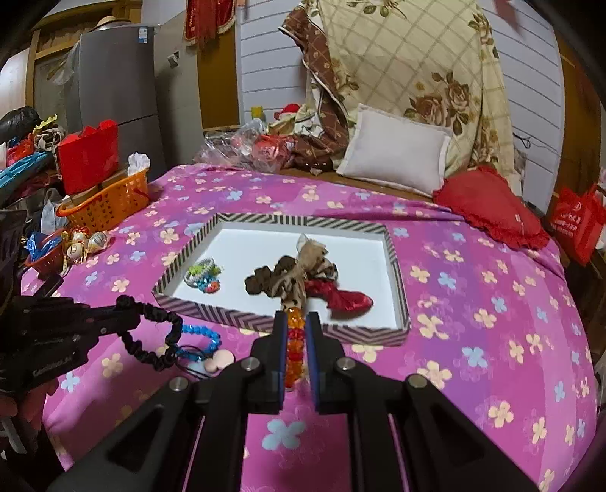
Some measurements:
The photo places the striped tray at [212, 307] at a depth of 25.3 centimetres.
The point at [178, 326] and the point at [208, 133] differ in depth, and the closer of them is the point at [178, 326].
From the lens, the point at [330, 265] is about 31.2 centimetres away.
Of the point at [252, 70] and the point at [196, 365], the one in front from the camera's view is the point at [196, 365].
